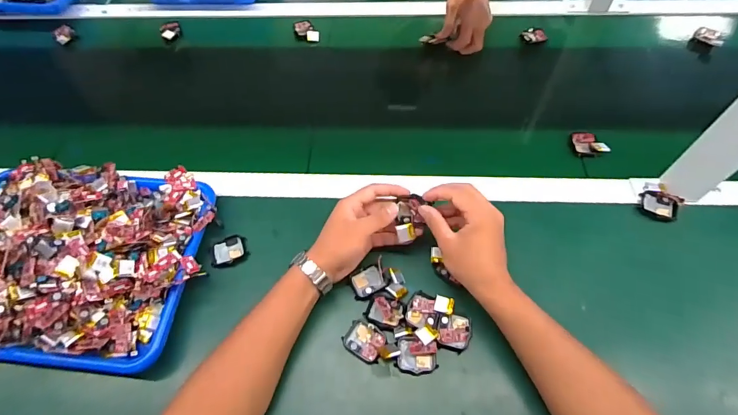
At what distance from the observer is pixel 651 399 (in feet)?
1.429

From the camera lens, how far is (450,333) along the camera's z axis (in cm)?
45.1

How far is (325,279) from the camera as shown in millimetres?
448

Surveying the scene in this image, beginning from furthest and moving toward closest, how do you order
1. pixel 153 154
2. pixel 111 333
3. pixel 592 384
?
pixel 153 154, pixel 111 333, pixel 592 384

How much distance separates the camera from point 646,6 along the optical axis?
73.0 centimetres

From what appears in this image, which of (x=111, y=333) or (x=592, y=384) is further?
(x=111, y=333)

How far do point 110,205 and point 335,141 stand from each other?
1.027 ft

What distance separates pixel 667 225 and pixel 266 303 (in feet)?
1.646

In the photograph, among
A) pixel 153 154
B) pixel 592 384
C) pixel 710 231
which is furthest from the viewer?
pixel 153 154

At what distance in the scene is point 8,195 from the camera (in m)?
0.502

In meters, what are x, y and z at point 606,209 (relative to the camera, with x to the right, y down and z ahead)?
(0.314, 0.002, 0.525)

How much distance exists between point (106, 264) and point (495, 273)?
1.432ft

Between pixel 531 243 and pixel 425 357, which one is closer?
pixel 425 357

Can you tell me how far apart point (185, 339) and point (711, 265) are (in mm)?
638

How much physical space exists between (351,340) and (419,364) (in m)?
0.081

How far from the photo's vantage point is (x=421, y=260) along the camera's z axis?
0.506 m

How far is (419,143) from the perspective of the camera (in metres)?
0.638

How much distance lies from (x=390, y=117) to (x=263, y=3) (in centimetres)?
42.7

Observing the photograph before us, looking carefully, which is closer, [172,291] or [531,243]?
[172,291]

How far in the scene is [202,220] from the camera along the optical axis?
0.502 metres

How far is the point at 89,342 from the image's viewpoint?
0.434 meters

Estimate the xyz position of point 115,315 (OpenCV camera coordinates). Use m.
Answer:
(-0.289, 0.123, 0.453)

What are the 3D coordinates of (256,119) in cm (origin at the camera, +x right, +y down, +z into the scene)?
(-22.0, -17.2, 77.6)
